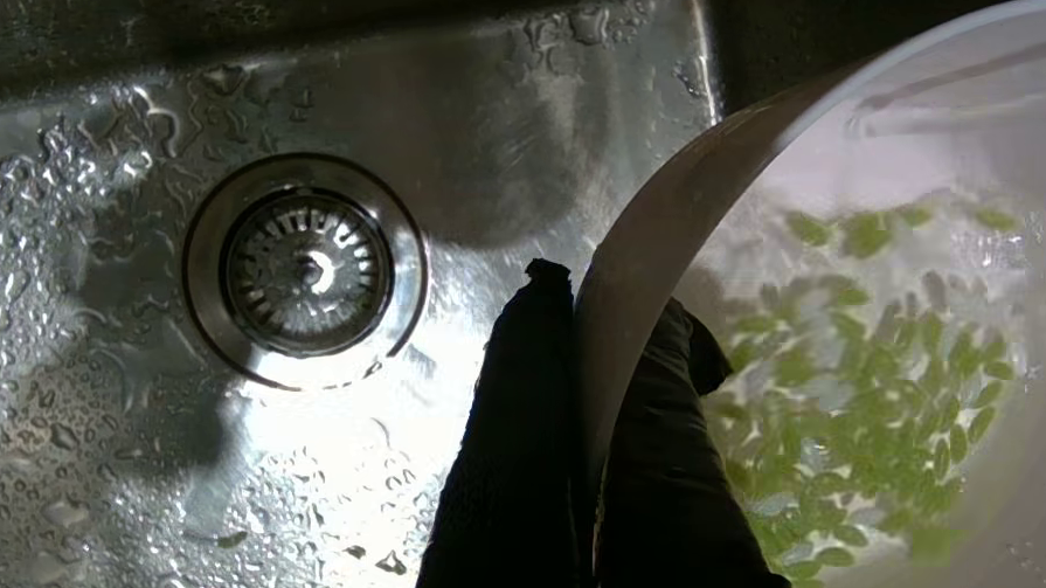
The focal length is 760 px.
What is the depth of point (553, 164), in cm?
38.8
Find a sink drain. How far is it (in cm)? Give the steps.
Position in the image: (306, 271)
Opposite edges: (184, 271), (425, 271)
Apparent size = 425 - 184 = 241 px
True size ≈ 11.5 cm
Depth = focal length · true size / apparent size = 760 · 11.5 / 241 = 36.3 cm
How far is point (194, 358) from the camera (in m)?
0.37
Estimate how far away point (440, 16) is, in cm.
35.3
